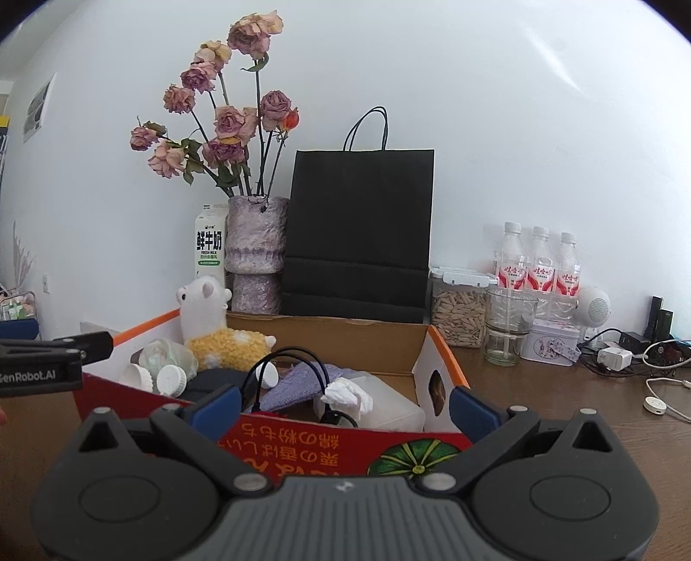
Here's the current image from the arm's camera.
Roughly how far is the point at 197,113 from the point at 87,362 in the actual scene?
0.781 meters
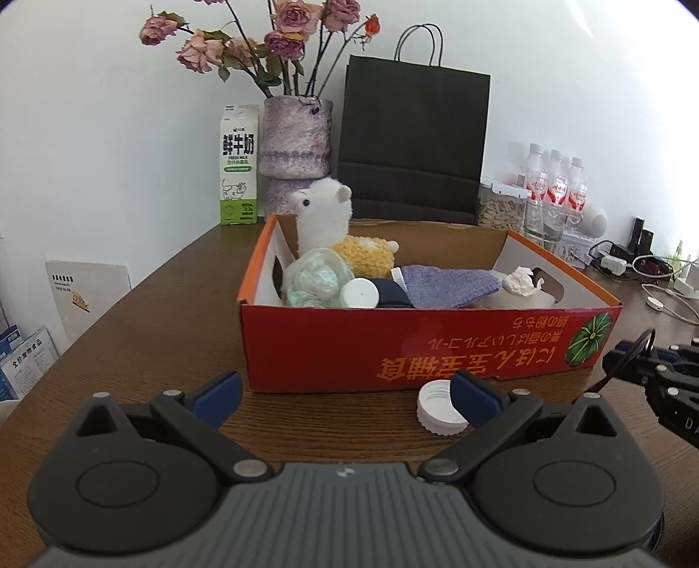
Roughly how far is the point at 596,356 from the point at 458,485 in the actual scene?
0.295 meters
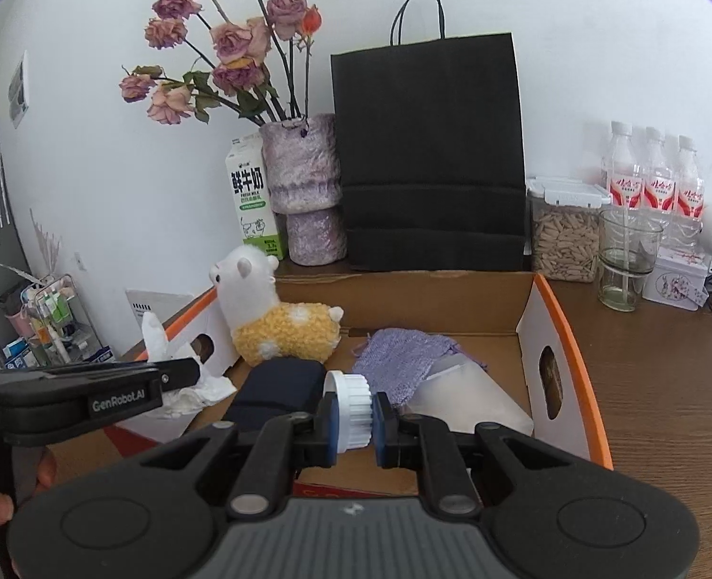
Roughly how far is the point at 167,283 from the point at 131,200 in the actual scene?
0.283 meters
